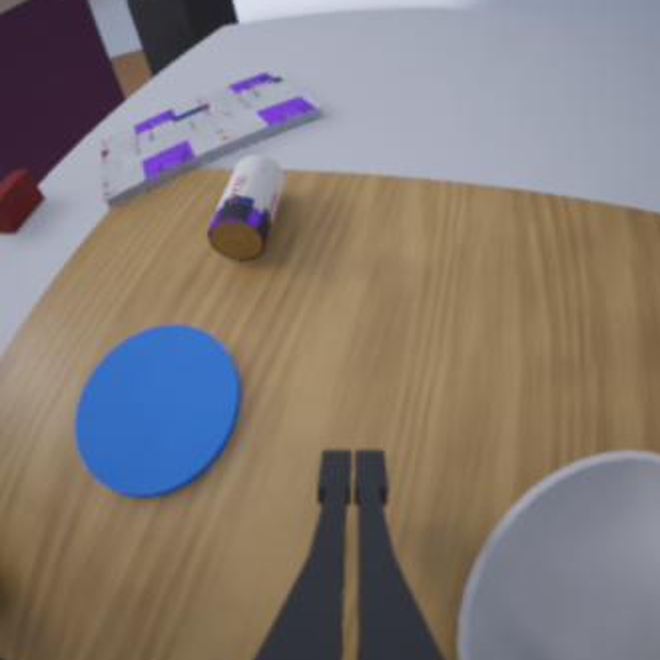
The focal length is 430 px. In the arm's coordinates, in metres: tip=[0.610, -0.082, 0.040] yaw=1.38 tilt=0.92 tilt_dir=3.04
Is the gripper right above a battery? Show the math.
Battery: at (248, 208)
Spot straight below the gripper: (364, 489)
Error right in the picture ≈ -0.060 m
Error up in the picture ≈ 0.136 m
Picture right, in the arm's axes = (cos(yaw), sin(yaw)) = (cos(1.38), sin(1.38)) = (0.190, 0.982)
Picture up, in the arm's axes = (-sin(yaw), cos(yaw)) = (-0.982, 0.190)
Move = error right × picture right + error up × picture up = -0.060 × (0.190, 0.982) + 0.136 × (-0.982, 0.190) = (-0.145, -0.033) m
New position = tip + move = (0.610, -0.082) + (-0.145, -0.033) = (0.465, -0.115) m
Distance to move = √((-0.145)² + (-0.033)²) = 0.149 m
Lined up (within 0.02 m)? 0.149 ≥ 0.02, so no
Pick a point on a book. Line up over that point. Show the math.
Book: at (200, 134)
Spot straight below the gripper: (364, 489)
Error right in the picture ≈ -0.139 m
Error up in the picture ≈ 0.279 m
Picture right, in the arm's axes = (cos(yaw), sin(yaw)) = (cos(1.38), sin(1.38)) = (0.190, 0.982)
Picture up, in the arm's axes = (-sin(yaw), cos(yaw)) = (-0.982, 0.190)
Move = error right × picture right + error up × picture up = -0.139 × (0.190, 0.982) + 0.279 × (-0.982, 0.190) = (-0.300, -0.083) m
New position = tip + move = (0.610, -0.082) + (-0.300, -0.083) = (0.310, -0.165) m
Distance to move = √((-0.300)² + (-0.083)²) = 0.311 m
Lined up to begin with (within 0.02 m)? 0.311 ≥ 0.02, so no
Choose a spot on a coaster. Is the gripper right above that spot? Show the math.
Coaster: at (158, 411)
Spot straight below the gripper: (364, 489)
Error right in the picture ≈ -0.095 m
Error up in the picture ≈ 0.031 m
Picture right, in the arm's axes = (cos(yaw), sin(yaw)) = (cos(1.38), sin(1.38)) = (0.190, 0.982)
Picture up, in the arm's axes = (-sin(yaw), cos(yaw)) = (-0.982, 0.190)
Move = error right × picture right + error up × picture up = -0.095 × (0.190, 0.982) + 0.031 × (-0.982, 0.190) = (-0.048, -0.087) m
New position = tip + move = (0.610, -0.082) + (-0.048, -0.087) = (0.562, -0.169) m
Distance to move = √((-0.048)² + (-0.087)²) = 0.099 m
Lined up (within 0.02 m)? 0.099 ≥ 0.02, so no
